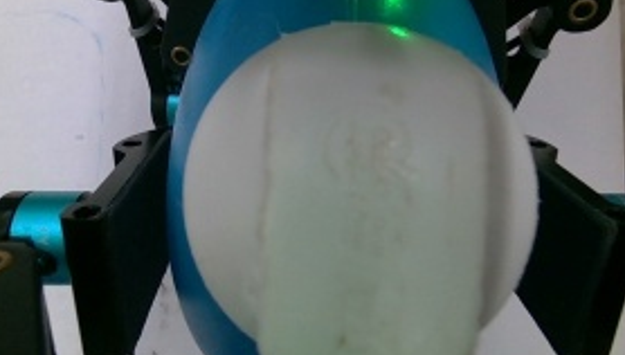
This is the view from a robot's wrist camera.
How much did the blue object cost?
Can't tell from the photo.
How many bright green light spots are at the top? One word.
Two
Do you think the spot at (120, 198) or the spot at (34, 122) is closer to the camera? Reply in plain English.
Between the spot at (120, 198) and the spot at (34, 122), the lens is nearest to the spot at (120, 198).
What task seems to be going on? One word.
Grasping
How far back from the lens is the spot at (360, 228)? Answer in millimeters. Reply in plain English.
From the look of it, the spot at (360, 228) is 49 mm from the camera.
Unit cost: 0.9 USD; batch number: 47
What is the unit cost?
0.9 USD
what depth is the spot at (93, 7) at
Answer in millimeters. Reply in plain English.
The distance from the camera to the spot at (93, 7) is 280 mm.
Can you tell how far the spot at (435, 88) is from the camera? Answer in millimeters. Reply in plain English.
The z-distance from the camera to the spot at (435, 88) is 50 mm.
